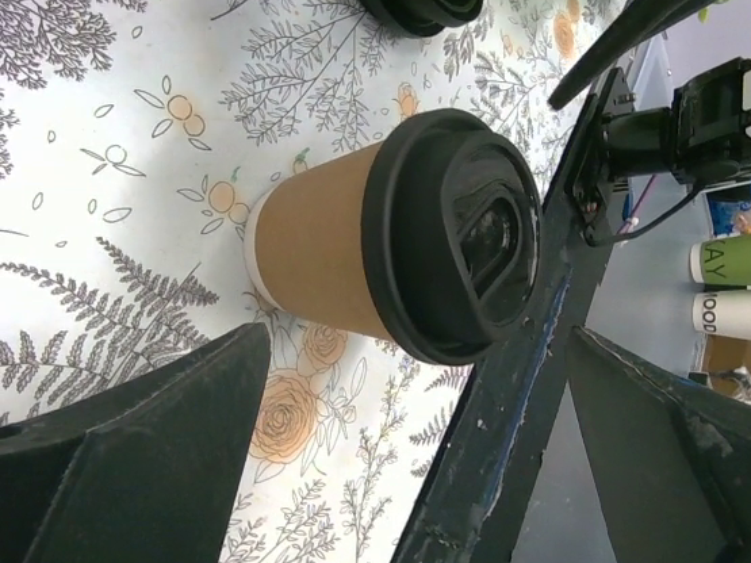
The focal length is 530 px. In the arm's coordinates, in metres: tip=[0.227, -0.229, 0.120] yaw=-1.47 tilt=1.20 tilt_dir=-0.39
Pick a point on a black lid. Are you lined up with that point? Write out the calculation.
Black lid: at (449, 218)
Where the gripper would land, going straight down: (221, 331)
Error right in the image ~ 0.006 m
Error up in the image ~ 0.034 m
Image right, in the arm's axes = (cos(yaw), sin(yaw)) = (cos(-1.47), sin(-1.47)) = (0.101, -0.995)
Image up, in the arm's axes = (-sin(yaw), cos(yaw)) = (0.995, 0.101)
Move = error right * image right + error up * image up = 0.006 * (0.101, -0.995) + 0.034 * (0.995, 0.101) = (0.034, -0.003) m
Target = tip + move = (0.227, -0.229) + (0.034, -0.003) = (0.261, -0.232) m
Distance to move = sqrt(0.034**2 + (-0.003)**2) = 0.034 m
Lined up (within 0.02 m)? 0.034 >= 0.02, so no
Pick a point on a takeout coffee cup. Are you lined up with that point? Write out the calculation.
Takeout coffee cup: at (403, 241)
Where the gripper would land, going straight down: (221, 331)
Error right in the image ~ 0.001 m
Error up in the image ~ 0.027 m
Image right, in the arm's axes = (cos(yaw), sin(yaw)) = (cos(-1.47), sin(-1.47)) = (0.101, -0.995)
Image up, in the arm's axes = (-sin(yaw), cos(yaw)) = (0.995, 0.101)
Move = error right * image right + error up * image up = 0.001 * (0.101, -0.995) + 0.027 * (0.995, 0.101) = (0.027, 0.002) m
Target = tip + move = (0.227, -0.229) + (0.027, 0.002) = (0.254, -0.227) m
Distance to move = sqrt(0.027**2 + 0.002**2) = 0.027 m
Lined up (within 0.02 m)? 0.027 >= 0.02, so no
